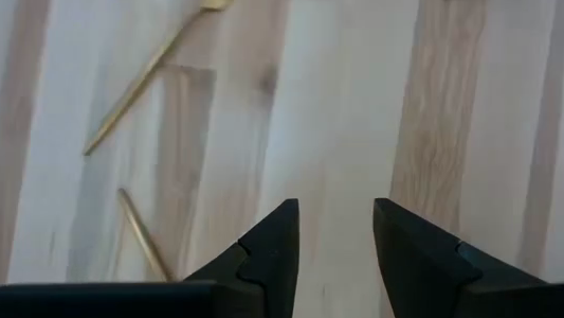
what is the distance from camera to pixel (28, 197) minus the distance to pixel (540, 23)
Around 1.8 inches, I think.
what is the distance from camera to pixel (163, 12) minus the distance to pixel (530, 230)
Around 1.3 inches, I think.
what is the distance from camera to pixel (2, 5) minus the distance to pixel (425, 134)
Around 1.5 inches, I think.
What's the range from the camera to pixel (550, 28)?
It's roughly 8.5 inches from the lens.
Give the 3D distance separating pixel (550, 28) and pixel (530, 230).
My estimate is 5.4 inches.
